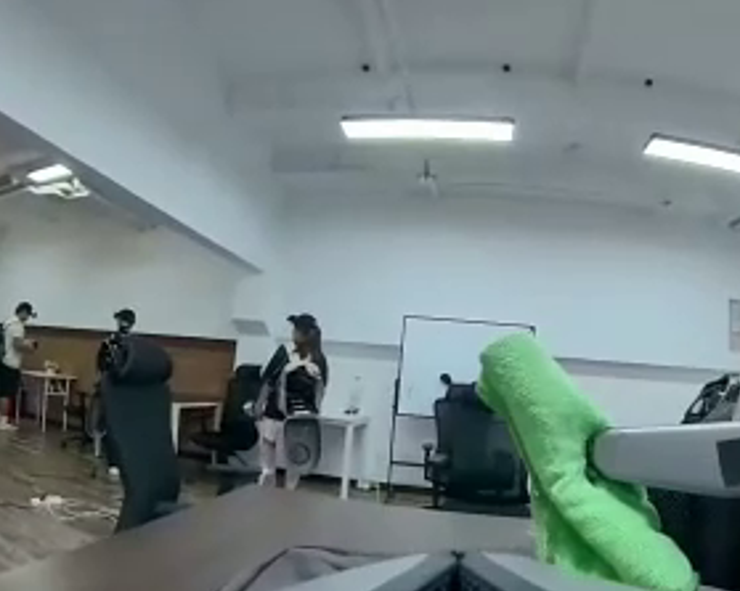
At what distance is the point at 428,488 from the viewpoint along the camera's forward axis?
343.1 cm

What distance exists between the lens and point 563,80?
261.4cm

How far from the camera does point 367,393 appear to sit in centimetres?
383.7

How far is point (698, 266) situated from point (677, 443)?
4.414 m

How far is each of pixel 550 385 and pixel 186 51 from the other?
3508 millimetres

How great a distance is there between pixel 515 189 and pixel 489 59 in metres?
1.375

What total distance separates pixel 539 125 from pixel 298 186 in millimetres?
2518

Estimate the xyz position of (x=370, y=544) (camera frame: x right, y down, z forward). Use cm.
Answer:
(-1.5, 46.5, 66.7)

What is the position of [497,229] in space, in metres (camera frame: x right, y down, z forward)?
(1.236, -0.683, 3.843)

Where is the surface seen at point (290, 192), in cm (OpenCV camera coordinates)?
(-88.5, -114.4, 450.0)

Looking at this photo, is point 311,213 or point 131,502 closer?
point 131,502

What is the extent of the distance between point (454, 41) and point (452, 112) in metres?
0.677

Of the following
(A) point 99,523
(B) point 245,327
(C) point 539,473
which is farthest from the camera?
(B) point 245,327

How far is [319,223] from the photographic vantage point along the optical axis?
4313 mm

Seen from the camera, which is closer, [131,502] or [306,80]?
[131,502]

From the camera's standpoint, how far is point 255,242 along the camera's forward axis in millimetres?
3985

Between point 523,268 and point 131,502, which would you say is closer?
point 131,502

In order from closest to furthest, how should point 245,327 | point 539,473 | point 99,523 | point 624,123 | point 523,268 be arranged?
point 539,473, point 99,523, point 624,123, point 523,268, point 245,327

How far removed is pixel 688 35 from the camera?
1923mm

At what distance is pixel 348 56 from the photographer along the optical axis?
9.442 ft

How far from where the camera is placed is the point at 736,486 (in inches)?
4.18

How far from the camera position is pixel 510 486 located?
1941 millimetres

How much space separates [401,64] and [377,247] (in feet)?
6.156
